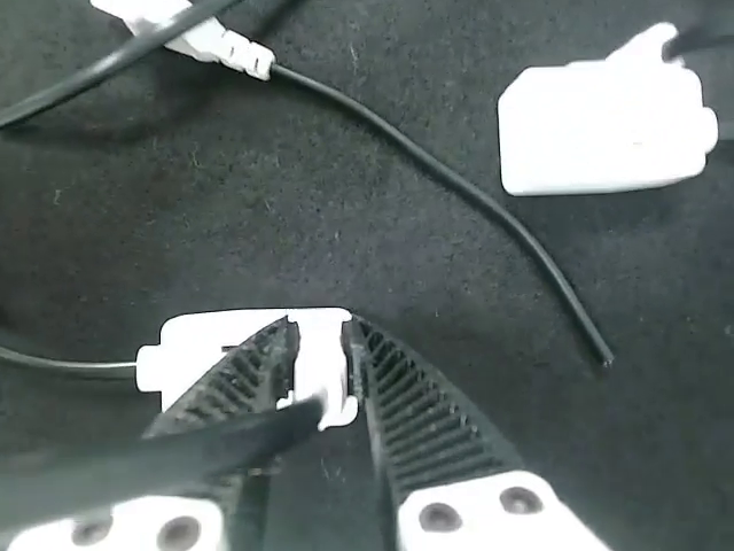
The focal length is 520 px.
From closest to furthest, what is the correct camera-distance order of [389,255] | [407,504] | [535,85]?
[407,504], [535,85], [389,255]

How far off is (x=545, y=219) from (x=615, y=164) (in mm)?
24

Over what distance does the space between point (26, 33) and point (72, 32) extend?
0.046 feet

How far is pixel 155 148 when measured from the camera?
152 mm

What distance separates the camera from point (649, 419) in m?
0.148

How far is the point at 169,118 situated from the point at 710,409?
0.578 feet

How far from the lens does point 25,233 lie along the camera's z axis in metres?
0.152

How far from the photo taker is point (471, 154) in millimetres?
151

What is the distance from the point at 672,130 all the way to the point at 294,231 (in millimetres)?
102

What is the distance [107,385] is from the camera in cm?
15.0

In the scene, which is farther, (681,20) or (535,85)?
(681,20)

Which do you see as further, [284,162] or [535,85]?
[284,162]

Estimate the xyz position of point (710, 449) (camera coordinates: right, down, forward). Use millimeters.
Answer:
(99, 52, 148)

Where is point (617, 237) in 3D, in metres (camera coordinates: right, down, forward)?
(0.074, -0.009, 0.150)

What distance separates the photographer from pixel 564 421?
0.148 metres

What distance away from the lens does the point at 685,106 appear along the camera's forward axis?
13.2 centimetres

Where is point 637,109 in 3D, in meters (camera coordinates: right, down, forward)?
(0.068, -0.039, 0.129)

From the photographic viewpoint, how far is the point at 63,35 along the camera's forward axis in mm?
154

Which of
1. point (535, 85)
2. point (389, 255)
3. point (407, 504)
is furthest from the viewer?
point (389, 255)

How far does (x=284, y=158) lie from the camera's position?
0.152m

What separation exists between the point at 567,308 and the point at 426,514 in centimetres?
9.1

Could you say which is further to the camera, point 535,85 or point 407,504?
point 535,85

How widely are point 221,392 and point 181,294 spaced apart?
56mm
